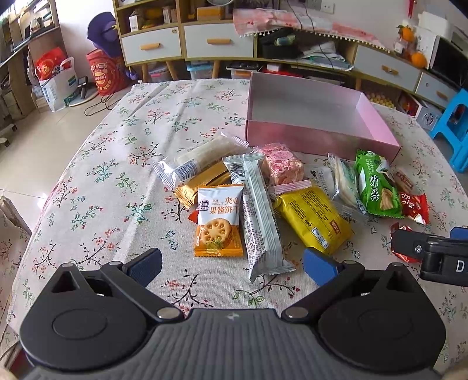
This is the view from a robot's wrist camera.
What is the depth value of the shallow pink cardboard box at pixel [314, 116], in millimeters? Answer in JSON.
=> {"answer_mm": 370}
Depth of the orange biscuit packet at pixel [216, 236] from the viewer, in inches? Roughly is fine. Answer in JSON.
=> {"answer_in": 8}
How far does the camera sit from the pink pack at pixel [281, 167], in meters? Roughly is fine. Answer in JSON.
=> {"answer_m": 0.22}
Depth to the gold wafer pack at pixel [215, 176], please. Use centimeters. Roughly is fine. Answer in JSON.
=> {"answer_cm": 25}
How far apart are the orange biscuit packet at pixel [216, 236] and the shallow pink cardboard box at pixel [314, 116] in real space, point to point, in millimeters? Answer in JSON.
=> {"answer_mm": 305}
